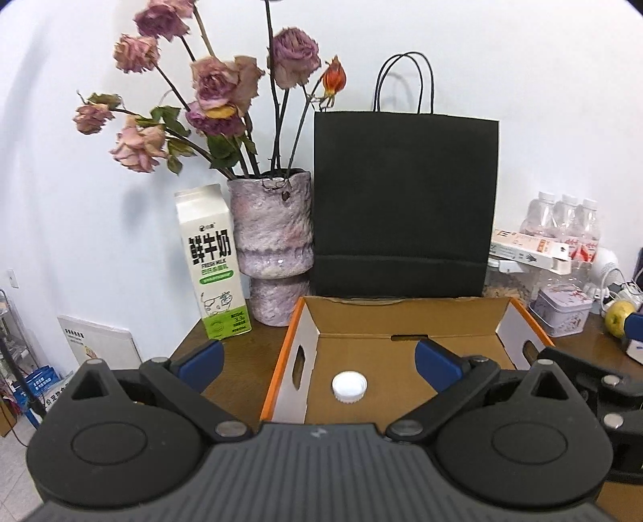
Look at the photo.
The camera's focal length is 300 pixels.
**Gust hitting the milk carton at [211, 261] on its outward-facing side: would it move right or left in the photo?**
right

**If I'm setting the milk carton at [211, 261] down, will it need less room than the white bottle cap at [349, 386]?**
no

